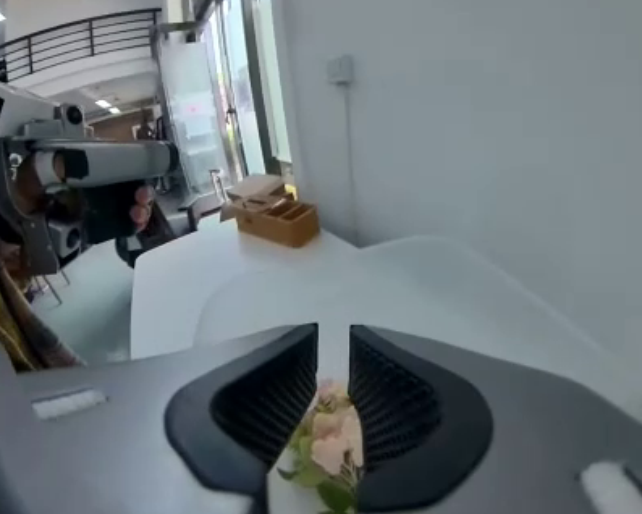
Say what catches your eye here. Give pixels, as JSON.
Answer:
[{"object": "flowers", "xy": [329, 440]}]

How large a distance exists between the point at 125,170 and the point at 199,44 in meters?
3.91

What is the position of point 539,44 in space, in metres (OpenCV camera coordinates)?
(0.406, -0.370, 0.242)

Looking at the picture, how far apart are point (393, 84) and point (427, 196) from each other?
33.0 cm

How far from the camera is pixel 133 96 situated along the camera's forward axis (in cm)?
408.4

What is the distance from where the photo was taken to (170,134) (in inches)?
116.58

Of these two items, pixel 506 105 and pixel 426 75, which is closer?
pixel 506 105

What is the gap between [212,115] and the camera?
300.4cm

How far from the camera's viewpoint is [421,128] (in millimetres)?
548

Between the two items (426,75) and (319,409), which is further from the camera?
(426,75)

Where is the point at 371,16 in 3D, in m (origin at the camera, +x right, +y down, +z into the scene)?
(0.133, -0.656, 0.468)

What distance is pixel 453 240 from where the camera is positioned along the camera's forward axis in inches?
24.92

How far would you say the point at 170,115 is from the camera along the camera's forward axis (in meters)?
2.76

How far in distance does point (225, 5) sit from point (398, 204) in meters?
2.83

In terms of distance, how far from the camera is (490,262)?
1.865ft

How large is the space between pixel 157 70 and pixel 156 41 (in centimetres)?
39.2

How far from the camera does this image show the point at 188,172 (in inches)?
130.22

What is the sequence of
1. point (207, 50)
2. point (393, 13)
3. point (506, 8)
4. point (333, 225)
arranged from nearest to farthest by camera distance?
point (506, 8), point (393, 13), point (333, 225), point (207, 50)
